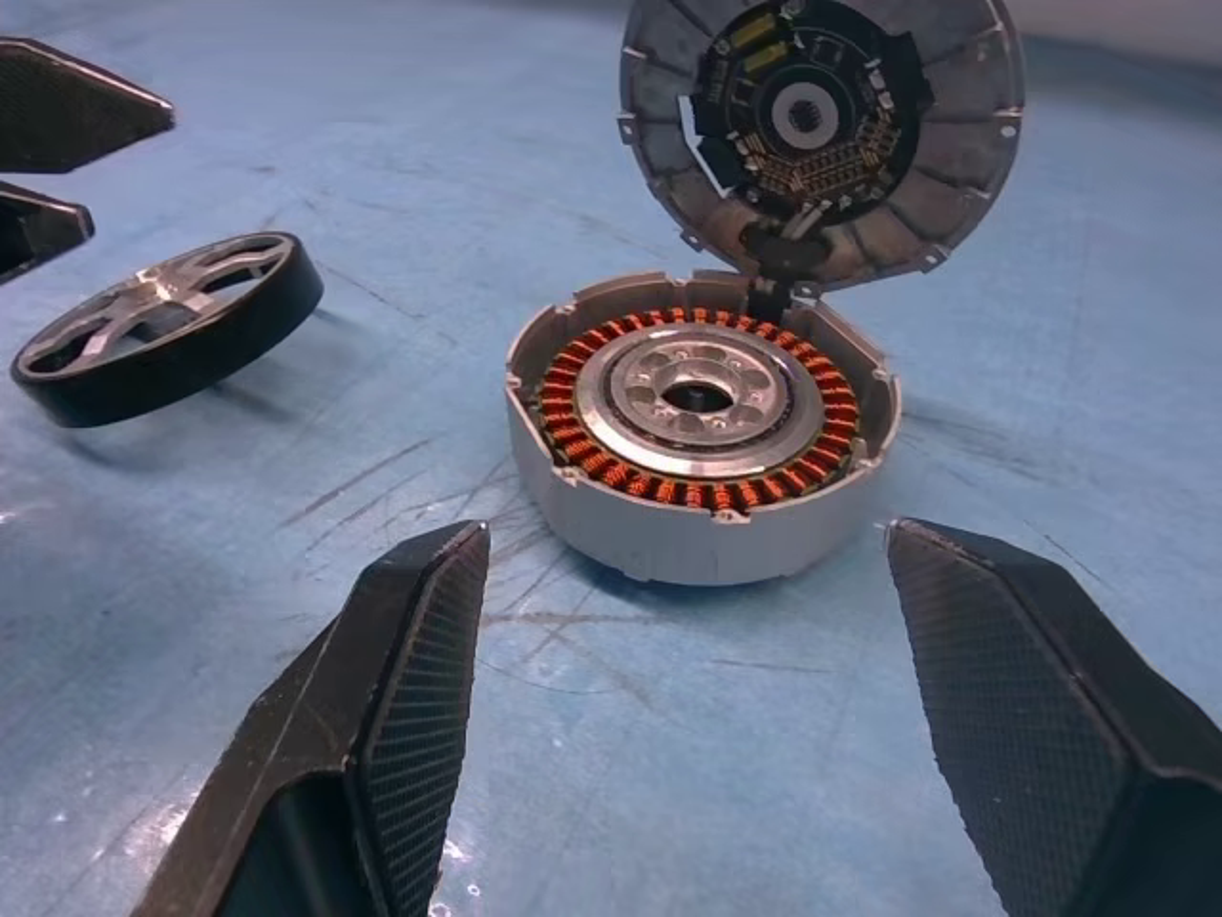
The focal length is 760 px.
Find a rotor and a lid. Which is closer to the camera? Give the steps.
Rotor: pixel (168, 325), depth ≈ 20.4 cm
Lid: pixel (821, 134), depth ≈ 17.6 cm
Compare the depths: 17.6 < 20.4
Answer: lid
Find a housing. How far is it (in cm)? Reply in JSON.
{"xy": [705, 430], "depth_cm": 17.8}
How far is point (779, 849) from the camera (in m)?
0.14
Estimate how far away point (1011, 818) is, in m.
0.07
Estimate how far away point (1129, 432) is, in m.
0.22
